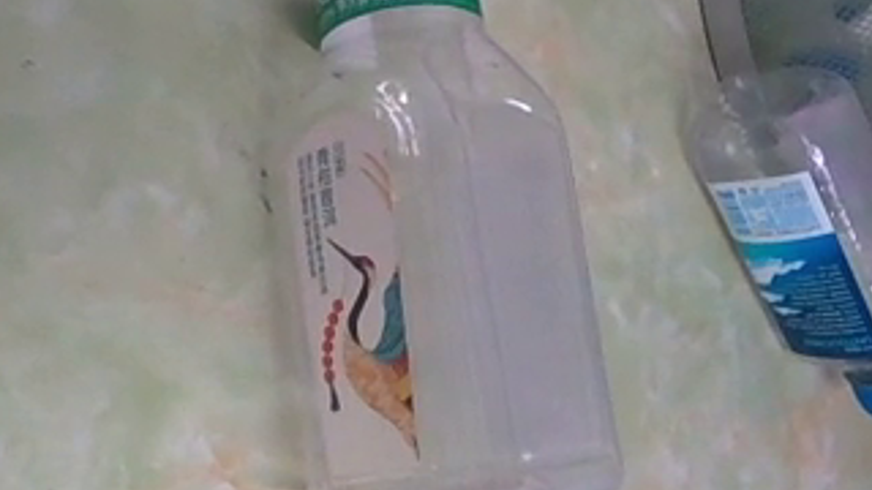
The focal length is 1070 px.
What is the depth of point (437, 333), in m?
0.216
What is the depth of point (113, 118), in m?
0.230
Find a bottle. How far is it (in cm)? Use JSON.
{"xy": [445, 336], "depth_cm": 21.6}
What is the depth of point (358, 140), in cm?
23.4
